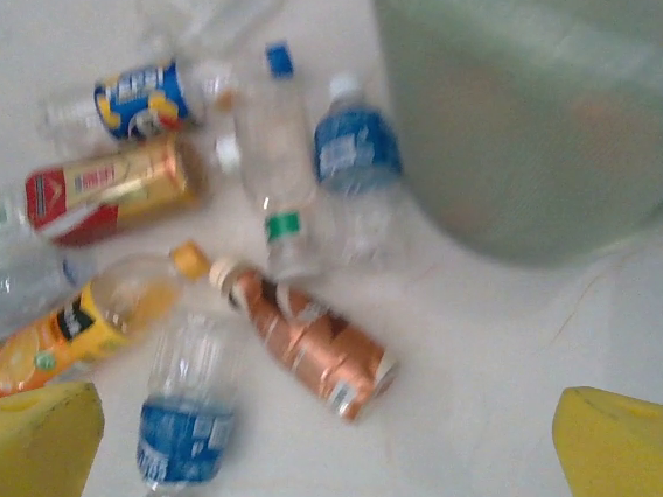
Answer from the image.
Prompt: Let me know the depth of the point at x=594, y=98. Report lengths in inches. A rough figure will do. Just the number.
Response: 5

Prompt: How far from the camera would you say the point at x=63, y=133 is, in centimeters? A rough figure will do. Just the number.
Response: 40

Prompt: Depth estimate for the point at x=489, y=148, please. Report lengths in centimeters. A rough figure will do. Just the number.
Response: 21

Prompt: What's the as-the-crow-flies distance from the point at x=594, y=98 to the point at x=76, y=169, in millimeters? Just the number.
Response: 369

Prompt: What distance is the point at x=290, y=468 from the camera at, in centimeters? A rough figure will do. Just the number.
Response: 35

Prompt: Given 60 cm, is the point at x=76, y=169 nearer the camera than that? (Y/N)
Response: Y

